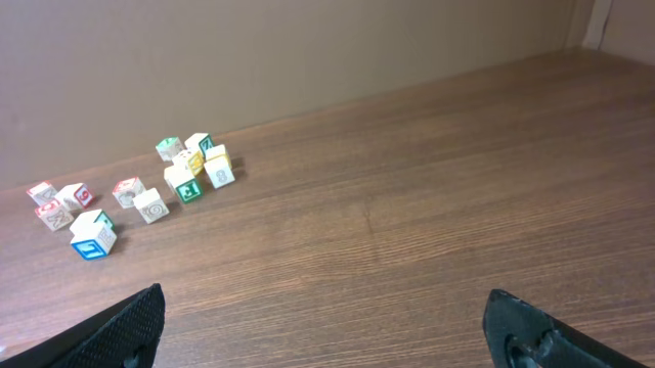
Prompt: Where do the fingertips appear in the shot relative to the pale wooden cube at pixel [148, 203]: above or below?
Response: below

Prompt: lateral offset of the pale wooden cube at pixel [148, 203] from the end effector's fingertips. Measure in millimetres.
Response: left: 225

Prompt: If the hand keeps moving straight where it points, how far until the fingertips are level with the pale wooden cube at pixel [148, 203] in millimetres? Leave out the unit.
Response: 298

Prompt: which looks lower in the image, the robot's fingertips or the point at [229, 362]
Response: the point at [229, 362]

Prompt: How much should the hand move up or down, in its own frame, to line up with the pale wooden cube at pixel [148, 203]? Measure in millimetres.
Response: down: 127

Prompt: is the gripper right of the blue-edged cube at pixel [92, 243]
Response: yes

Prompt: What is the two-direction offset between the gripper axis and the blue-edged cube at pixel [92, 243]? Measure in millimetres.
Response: left: 273, down: 153

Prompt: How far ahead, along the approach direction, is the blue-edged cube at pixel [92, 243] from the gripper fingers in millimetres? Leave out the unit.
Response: 247

